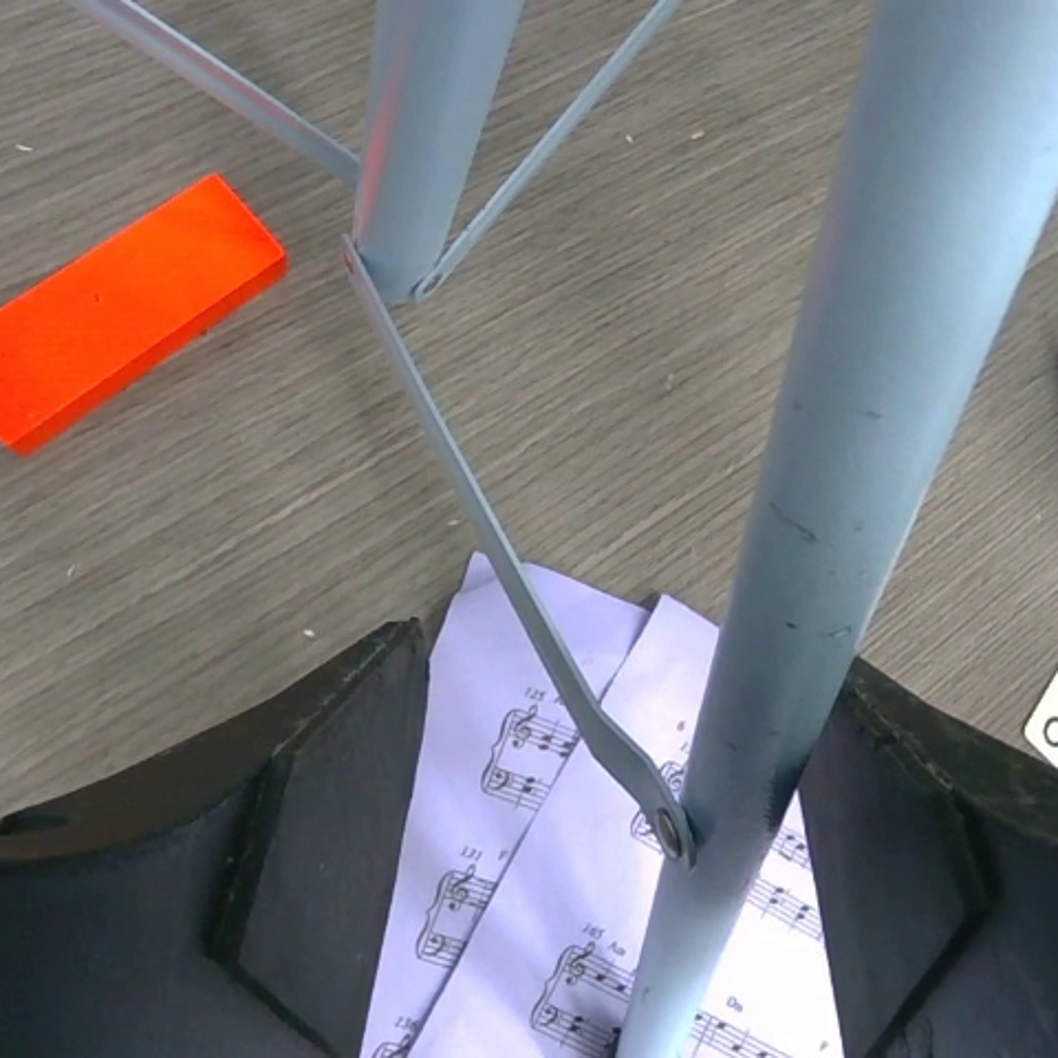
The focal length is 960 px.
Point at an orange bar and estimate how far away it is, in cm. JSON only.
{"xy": [102, 309], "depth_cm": 21.3}
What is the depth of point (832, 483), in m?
0.09
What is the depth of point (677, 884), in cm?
13.5
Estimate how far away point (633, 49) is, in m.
0.27
